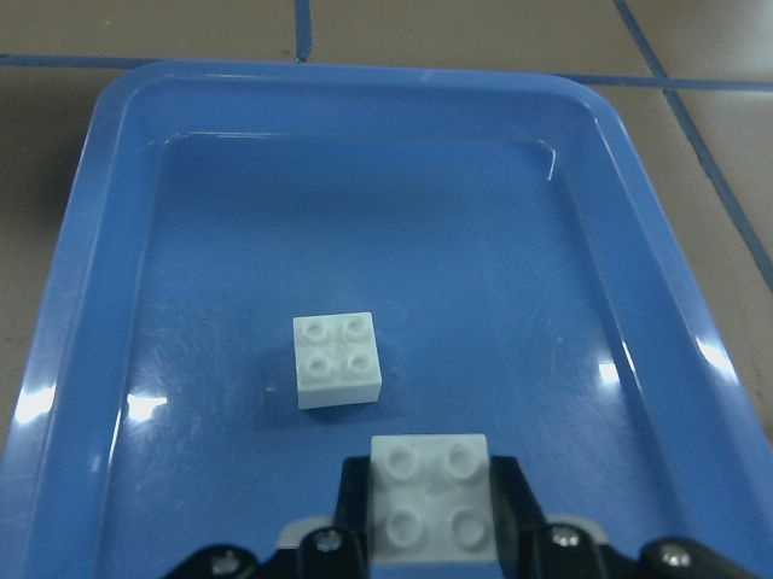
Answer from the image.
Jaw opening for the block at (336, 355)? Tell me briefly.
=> The block at (336, 355) is roughly 3.1 cm across.
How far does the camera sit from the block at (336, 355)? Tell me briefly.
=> The block at (336, 355) sits 22.0 cm from the camera.
